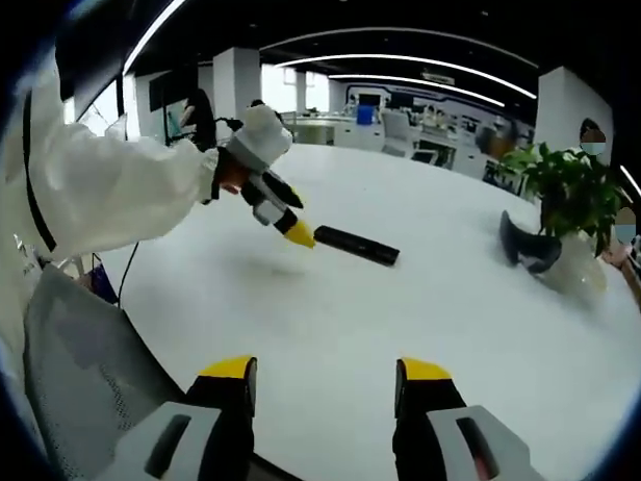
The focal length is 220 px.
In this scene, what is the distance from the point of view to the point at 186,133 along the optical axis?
147.9 centimetres

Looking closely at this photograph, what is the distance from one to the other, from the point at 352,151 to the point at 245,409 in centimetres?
114.7

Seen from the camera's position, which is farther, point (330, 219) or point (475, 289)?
point (330, 219)

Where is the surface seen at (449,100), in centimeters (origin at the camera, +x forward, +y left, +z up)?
(376.1, -300.1, 339.0)

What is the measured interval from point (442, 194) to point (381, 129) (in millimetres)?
2212

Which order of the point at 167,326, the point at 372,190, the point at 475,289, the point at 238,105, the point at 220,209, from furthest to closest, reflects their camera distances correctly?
1. the point at 238,105
2. the point at 372,190
3. the point at 220,209
4. the point at 475,289
5. the point at 167,326

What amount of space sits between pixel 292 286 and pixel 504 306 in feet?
1.105

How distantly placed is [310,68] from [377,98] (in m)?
1.901

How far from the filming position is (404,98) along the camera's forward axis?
4309mm

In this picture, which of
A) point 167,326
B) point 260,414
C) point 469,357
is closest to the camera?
point 260,414

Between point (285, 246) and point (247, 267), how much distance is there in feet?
0.256

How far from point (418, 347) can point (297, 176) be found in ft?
2.015

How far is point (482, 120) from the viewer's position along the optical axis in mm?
3456

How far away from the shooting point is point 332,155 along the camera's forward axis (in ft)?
3.140

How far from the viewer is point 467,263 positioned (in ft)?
1.101

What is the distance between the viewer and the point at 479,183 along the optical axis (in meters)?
0.786

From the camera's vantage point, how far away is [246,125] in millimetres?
229

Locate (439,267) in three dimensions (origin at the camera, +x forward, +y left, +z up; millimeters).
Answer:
(330, -201, -42)

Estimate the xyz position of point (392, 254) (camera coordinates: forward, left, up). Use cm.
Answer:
(33.3, -11.4, -2.1)

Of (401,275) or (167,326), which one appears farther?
(401,275)

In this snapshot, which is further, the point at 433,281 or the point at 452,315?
the point at 433,281

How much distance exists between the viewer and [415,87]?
408.3 cm

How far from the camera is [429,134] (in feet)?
7.779
